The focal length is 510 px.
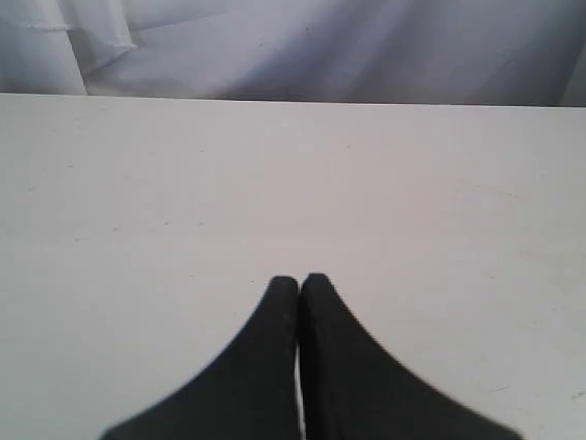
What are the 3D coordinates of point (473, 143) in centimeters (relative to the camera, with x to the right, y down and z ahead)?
(21.1, -9.1, 59.9)

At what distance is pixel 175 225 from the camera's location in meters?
0.456

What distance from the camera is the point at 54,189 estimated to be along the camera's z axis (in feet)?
1.644

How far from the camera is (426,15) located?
80.1 centimetres

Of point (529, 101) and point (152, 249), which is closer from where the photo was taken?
point (152, 249)

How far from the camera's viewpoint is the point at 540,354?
0.347 m

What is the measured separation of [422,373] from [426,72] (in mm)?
644

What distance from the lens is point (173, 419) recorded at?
0.200 ft

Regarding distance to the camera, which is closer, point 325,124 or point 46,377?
point 46,377

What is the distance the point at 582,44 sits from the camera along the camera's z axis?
82.7 centimetres

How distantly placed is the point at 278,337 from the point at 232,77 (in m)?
0.798

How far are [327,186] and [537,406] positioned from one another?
27.0 cm

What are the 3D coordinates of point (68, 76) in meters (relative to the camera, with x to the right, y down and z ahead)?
(-0.349, -0.224, 0.795)

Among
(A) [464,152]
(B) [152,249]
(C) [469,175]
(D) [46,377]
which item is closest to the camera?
(D) [46,377]

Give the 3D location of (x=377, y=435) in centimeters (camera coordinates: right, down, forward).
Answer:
(0.9, 2.3, 5.7)

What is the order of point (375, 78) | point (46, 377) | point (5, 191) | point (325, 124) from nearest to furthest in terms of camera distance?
point (46, 377) → point (5, 191) → point (325, 124) → point (375, 78)

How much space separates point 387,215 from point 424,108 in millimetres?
269

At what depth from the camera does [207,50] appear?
2.683 feet

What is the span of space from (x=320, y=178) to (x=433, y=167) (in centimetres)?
12.6

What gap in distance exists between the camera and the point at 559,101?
2.921 feet

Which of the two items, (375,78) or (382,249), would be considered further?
(375,78)

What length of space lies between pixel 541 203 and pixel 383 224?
0.163m

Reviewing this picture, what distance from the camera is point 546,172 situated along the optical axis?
0.545 metres
